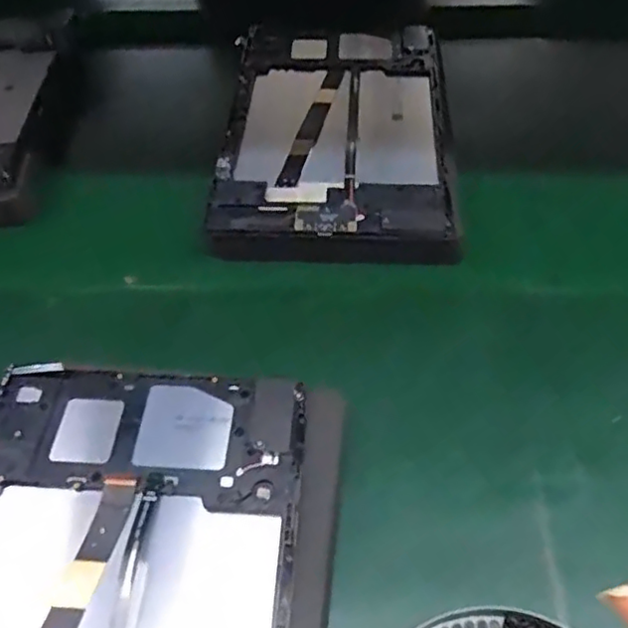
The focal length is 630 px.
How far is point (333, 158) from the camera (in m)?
0.437
